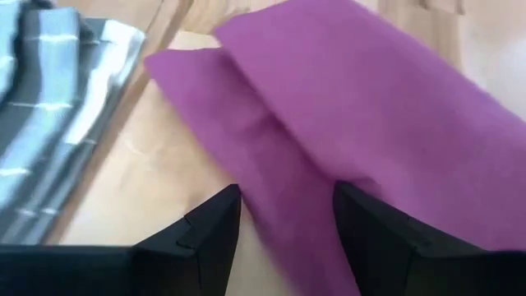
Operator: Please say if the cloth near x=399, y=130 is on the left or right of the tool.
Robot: To bring the tool in line with the cloth near x=399, y=130, nudge it right.
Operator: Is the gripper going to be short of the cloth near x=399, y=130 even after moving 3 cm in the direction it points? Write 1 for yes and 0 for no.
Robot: 0
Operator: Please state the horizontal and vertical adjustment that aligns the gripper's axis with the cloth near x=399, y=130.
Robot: The alignment correction needed for the cloth near x=399, y=130 in the end effector's frame is 5.0 cm to the right and 2.3 cm up.
